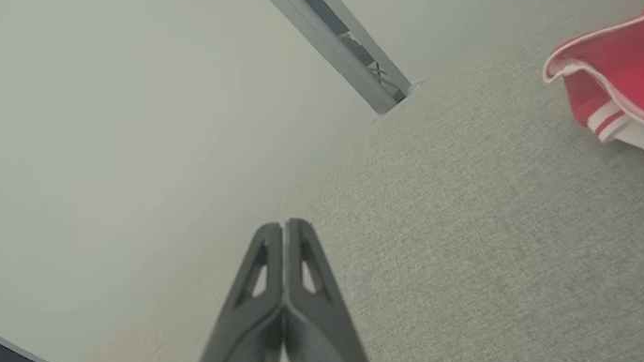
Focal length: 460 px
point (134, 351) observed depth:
0.538 meters.
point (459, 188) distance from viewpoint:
0.300 meters.
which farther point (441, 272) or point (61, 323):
Point (61, 323).
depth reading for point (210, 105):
0.750 meters.
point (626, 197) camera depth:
0.220 meters.
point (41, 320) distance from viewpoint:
0.962 meters.
